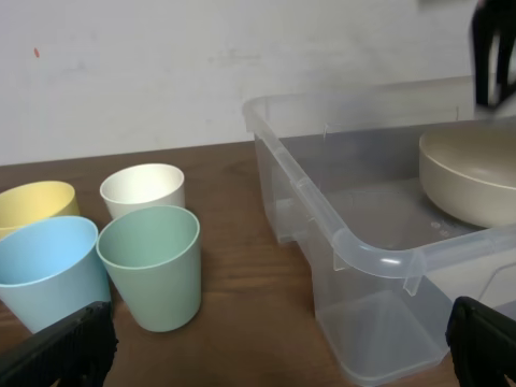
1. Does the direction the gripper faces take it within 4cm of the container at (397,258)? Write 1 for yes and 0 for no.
0
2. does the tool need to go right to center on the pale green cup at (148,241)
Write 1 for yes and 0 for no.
0
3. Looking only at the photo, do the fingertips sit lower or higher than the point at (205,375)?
The fingertips are higher in the photo.
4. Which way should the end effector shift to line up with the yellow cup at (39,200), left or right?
I'm going with left.
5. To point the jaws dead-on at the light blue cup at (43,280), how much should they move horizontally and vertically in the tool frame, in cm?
Shift 15.3cm to the left and 8.0cm down.
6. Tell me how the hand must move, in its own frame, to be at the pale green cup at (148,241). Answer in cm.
You'd move 11.0cm to the left, 10.1cm down and 18.7cm forward.
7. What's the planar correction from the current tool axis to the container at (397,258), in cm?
The in-plane displacement from the gripper axis to the container at (397,258) amounts to 5.8cm to the right and 2.6cm down.
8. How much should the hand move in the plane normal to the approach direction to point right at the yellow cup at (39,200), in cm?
To line the gripper up with the yellow cup at (39,200) in its own frame, it should move 22.8cm to the left and 8.1cm down.
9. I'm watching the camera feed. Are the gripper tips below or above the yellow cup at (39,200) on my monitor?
The gripper tips appear below the yellow cup at (39,200) in the shot.
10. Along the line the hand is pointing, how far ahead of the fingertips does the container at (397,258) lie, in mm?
63mm forward.
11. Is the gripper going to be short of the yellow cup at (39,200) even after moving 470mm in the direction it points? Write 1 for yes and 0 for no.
0
